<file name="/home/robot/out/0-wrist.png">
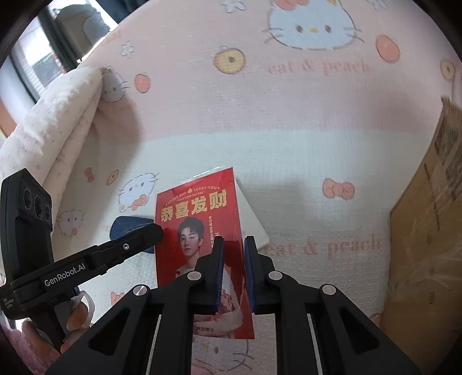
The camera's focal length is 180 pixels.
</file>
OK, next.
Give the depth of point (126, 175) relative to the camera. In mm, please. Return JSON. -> {"value_mm": 463}
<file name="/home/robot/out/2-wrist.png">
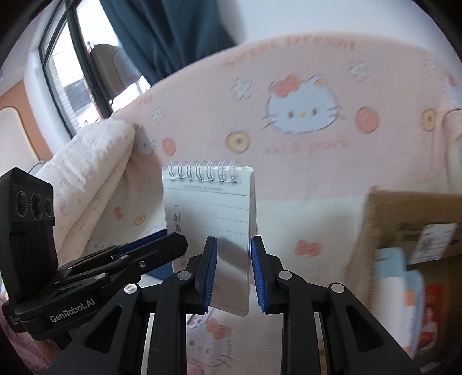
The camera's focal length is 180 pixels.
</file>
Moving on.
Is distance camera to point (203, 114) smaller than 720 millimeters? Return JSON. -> {"value": true}
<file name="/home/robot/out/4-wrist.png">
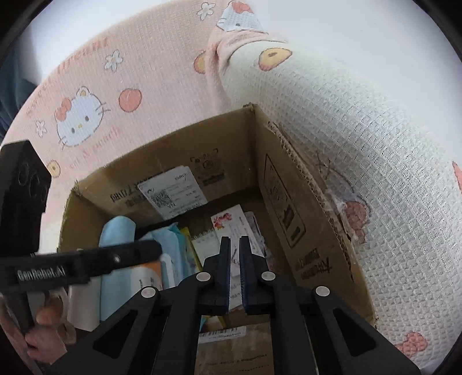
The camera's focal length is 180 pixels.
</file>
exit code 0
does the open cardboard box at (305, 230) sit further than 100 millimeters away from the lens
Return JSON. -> {"value": true}
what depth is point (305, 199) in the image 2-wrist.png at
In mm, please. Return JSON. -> {"value_mm": 457}
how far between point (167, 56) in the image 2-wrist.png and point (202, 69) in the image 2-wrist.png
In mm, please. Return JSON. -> {"value_mm": 234}
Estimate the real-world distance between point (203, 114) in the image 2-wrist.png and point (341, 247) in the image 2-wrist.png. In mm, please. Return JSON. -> {"value_mm": 517}
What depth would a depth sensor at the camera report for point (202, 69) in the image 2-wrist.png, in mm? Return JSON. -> {"value_mm": 424}
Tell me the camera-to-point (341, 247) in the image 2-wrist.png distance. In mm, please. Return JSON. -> {"value_mm": 323}
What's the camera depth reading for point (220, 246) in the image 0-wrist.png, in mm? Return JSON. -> {"value_mm": 109}
